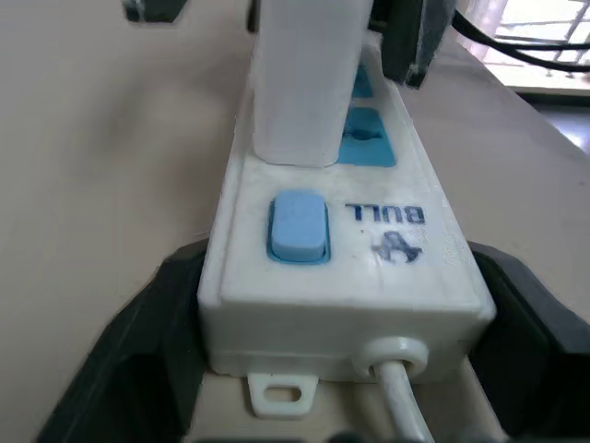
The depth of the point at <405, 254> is 7.7 cm.
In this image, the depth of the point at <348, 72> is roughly 8.0 cm.
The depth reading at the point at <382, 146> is 10.4 cm.
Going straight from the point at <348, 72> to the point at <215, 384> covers 7.7 cm.
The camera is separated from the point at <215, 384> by 8.4 cm.
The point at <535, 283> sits 7.3 cm from the camera.
